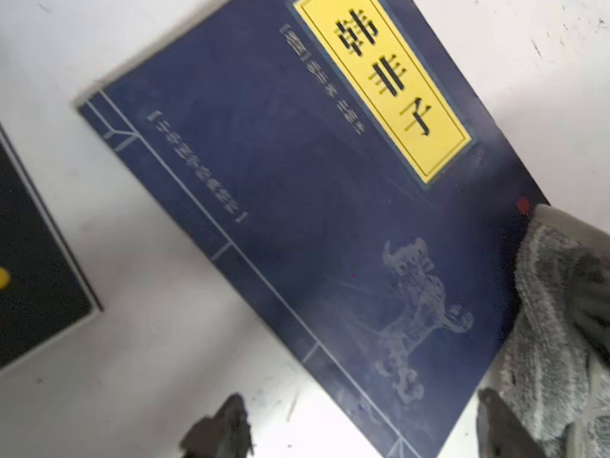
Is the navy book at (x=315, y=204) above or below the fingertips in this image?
Above
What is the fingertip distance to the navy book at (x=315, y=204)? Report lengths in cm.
About 8.4 cm
